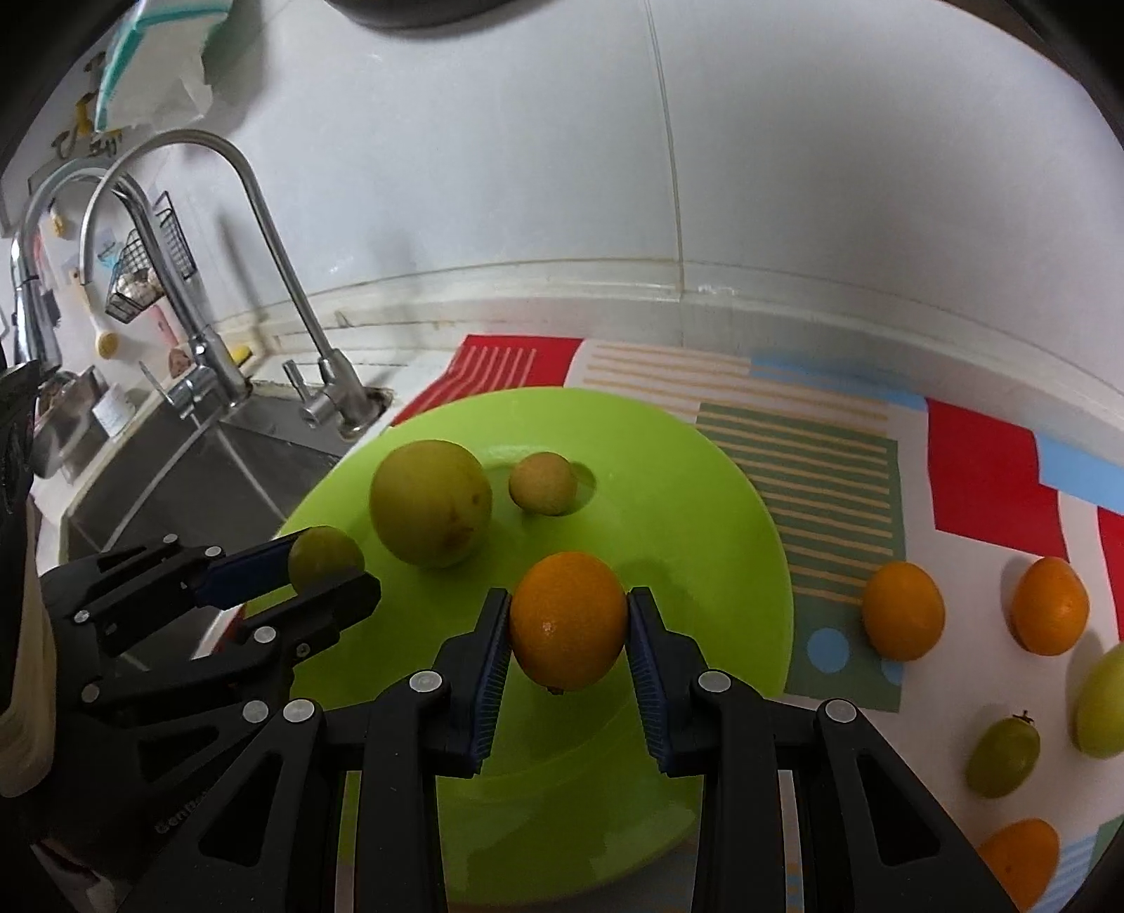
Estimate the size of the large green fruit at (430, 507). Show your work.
Real size ≈ 4.7 cm
Endpoints: (430, 440), (430, 567)
Apparent size = 567 - 440 = 127 px
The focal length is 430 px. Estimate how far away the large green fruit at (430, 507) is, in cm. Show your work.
Depth = focal length * real size / apparent size = 430 * 4.7 / 127 = 15.9 cm
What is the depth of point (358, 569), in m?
0.134
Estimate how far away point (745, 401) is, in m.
0.205
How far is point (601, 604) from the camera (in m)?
0.107
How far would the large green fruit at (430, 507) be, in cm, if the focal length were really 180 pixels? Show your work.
Depth = focal length * real size / apparent size = 180 * 4.7 / 127 = 6.7 cm
